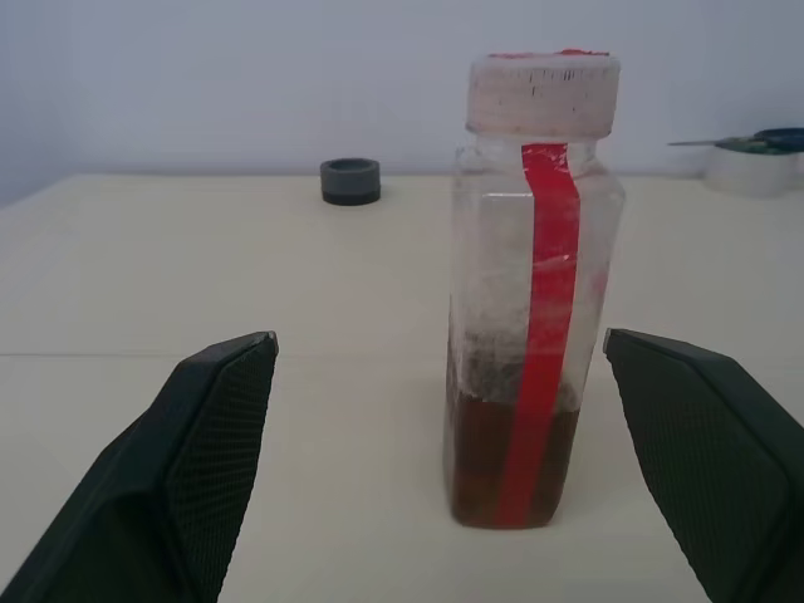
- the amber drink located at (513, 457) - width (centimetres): 4.4
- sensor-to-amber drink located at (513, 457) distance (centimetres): 16.6
